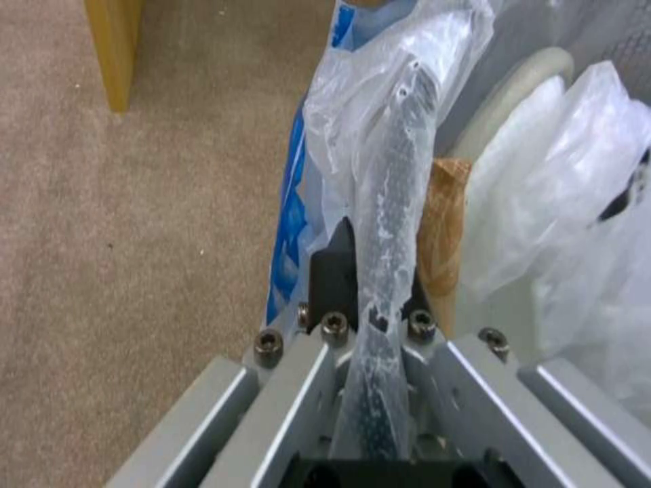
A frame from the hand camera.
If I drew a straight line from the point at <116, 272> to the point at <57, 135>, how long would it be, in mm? Roughly 207mm.
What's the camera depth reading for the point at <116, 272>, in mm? The camera is 403mm from the point at <116, 272>.
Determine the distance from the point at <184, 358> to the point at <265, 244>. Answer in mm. It's about 156mm.
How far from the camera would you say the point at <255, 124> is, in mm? Its depth is about 583mm.
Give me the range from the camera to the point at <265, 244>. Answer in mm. 471mm from the camera.
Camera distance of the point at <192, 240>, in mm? It's roughly 447mm from the lens.
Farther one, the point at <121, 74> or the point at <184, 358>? The point at <121, 74>, it's more distant.
